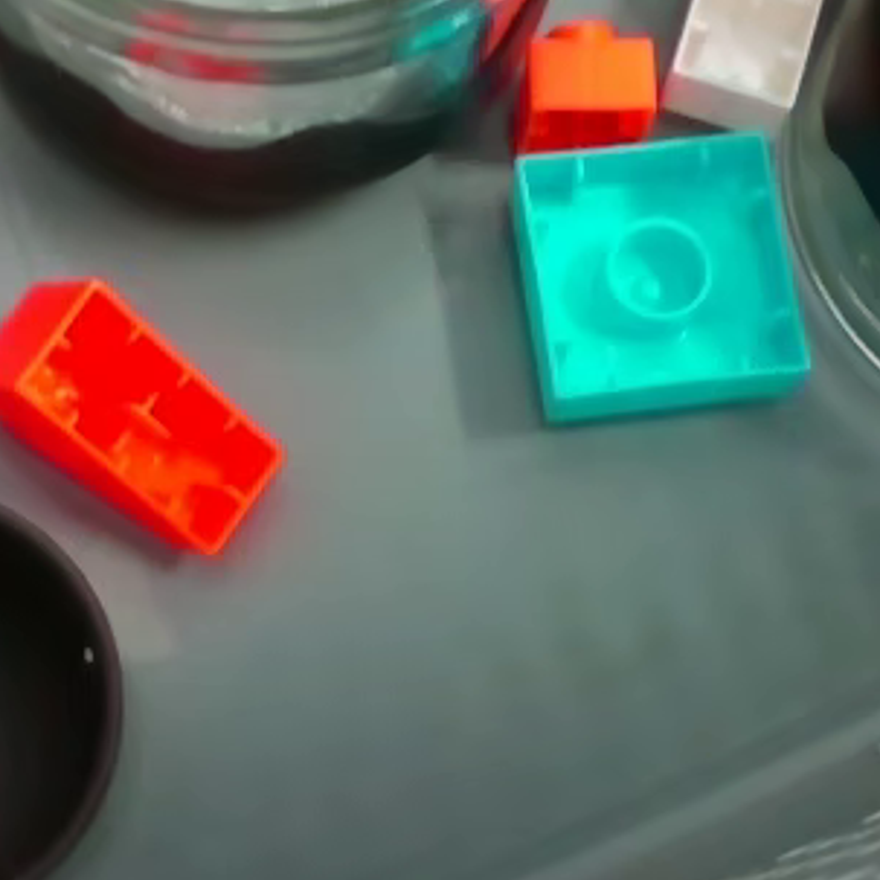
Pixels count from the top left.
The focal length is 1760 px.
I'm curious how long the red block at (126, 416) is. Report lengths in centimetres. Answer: close to 4 cm
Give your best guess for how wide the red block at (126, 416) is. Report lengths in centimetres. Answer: My estimate is 2 cm.
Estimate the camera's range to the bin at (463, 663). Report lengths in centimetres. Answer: I'd say 21 cm.
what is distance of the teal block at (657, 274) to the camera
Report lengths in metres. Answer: It's roughly 0.22 m from the lens.
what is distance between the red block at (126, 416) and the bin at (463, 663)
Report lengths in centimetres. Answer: About 5 cm apart.
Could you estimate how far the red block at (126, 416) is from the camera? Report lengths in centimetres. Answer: The red block at (126, 416) sits about 20 cm away.
